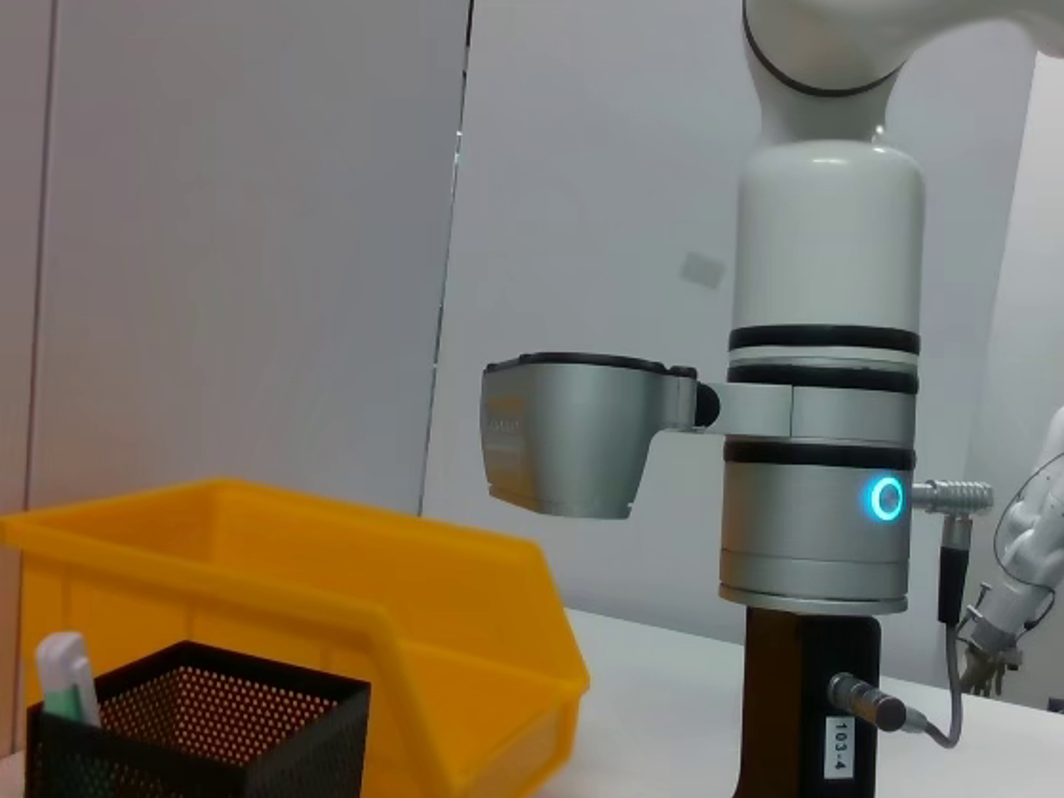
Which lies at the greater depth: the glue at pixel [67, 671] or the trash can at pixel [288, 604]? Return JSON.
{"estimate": "trash can"}
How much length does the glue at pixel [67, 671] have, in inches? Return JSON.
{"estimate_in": 1.0}
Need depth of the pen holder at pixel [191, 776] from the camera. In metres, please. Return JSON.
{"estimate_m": 0.312}
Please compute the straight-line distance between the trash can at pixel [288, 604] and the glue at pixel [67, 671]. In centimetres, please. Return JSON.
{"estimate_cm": 10.6}
